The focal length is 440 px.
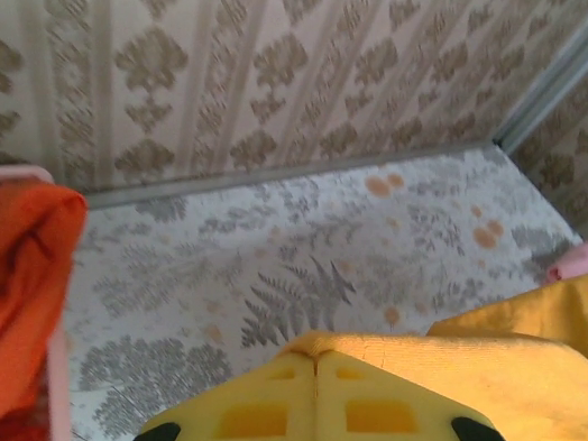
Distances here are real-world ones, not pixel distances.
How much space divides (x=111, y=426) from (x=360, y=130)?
49.5cm

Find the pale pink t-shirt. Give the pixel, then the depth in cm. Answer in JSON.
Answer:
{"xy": [584, 263], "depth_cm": 63.5}

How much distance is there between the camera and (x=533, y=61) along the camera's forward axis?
718 millimetres

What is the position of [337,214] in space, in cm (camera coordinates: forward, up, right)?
(59.2, 0.8, 5.9)

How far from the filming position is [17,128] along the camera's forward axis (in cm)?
41.4

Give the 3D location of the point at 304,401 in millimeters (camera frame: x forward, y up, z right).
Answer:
(70, -29, 2)

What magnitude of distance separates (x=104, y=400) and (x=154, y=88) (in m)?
0.295

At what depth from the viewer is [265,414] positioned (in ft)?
0.240

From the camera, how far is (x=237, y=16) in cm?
41.8

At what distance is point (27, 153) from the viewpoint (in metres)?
0.440

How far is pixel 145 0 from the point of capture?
0.369 m

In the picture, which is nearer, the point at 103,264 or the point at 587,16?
the point at 103,264

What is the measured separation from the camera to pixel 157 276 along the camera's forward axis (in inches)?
18.11

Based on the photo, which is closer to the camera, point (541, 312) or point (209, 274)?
point (541, 312)

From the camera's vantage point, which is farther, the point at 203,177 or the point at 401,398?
the point at 203,177

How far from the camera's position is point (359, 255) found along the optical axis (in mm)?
560

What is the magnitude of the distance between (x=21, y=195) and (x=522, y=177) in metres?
0.782

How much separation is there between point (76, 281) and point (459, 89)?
60.7 centimetres
